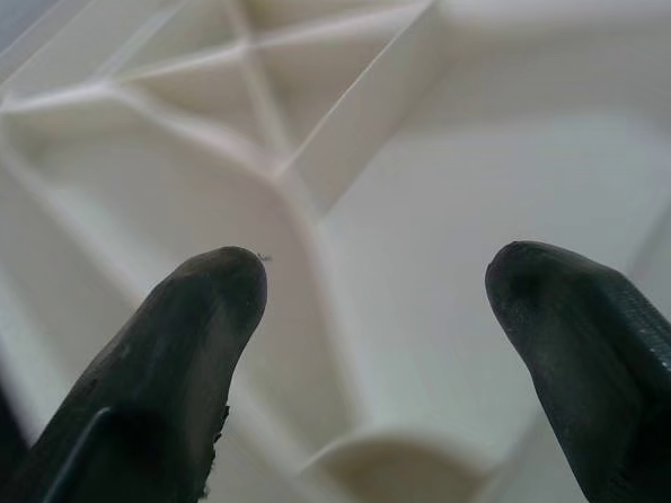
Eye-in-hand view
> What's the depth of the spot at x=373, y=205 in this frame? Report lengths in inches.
The spot at x=373, y=205 lies at roughly 6.7in from the camera.
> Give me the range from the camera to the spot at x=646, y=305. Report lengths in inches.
The spot at x=646, y=305 appears at a camera distance of 2.5in.
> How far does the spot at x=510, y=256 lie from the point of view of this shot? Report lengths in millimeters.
The estimated depth of the spot at x=510, y=256 from the camera is 93mm.
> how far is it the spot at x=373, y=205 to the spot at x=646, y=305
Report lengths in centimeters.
The vector from the spot at x=373, y=205 to the spot at x=646, y=305 has a length of 11.4cm.
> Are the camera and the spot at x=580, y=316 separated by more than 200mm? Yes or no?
No
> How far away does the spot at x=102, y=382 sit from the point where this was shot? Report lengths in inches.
The spot at x=102, y=382 is at a depth of 2.3in.
